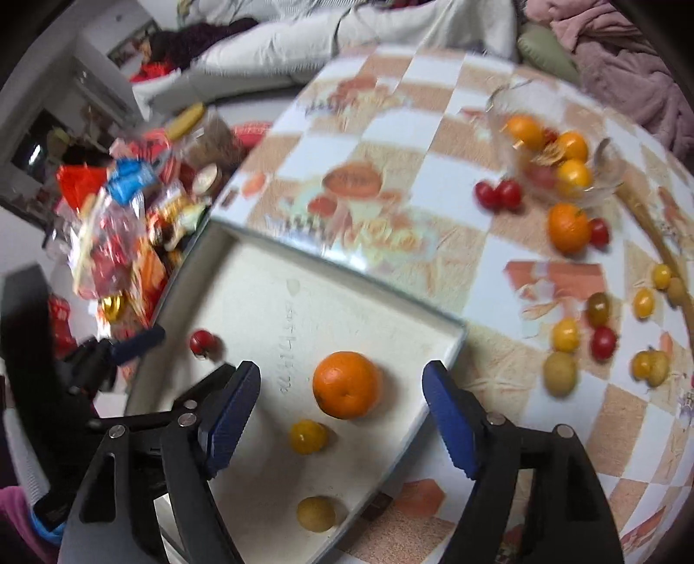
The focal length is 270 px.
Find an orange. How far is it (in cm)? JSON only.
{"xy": [348, 382], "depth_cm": 13.1}
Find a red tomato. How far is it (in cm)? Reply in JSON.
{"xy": [488, 196], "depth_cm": 15.8}
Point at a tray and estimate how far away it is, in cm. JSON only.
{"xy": [280, 308], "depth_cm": 19.0}
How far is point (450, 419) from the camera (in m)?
0.082
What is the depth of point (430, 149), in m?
0.198
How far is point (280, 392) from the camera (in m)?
0.172
